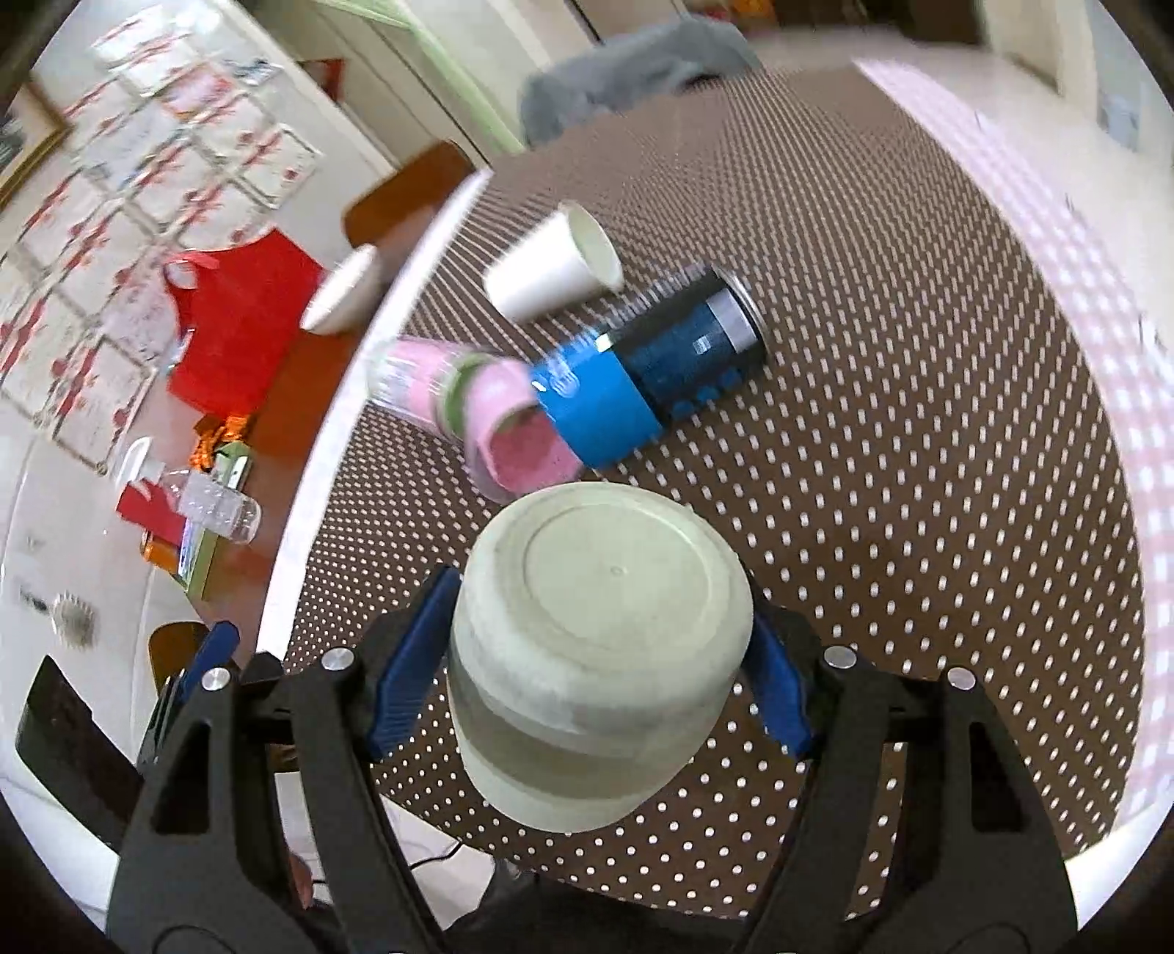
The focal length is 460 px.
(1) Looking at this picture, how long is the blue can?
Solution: 10.7 centimeters
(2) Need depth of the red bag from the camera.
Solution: 67.9 centimeters
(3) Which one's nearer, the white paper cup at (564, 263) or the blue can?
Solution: The blue can
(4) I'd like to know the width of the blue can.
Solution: 6.0 centimeters
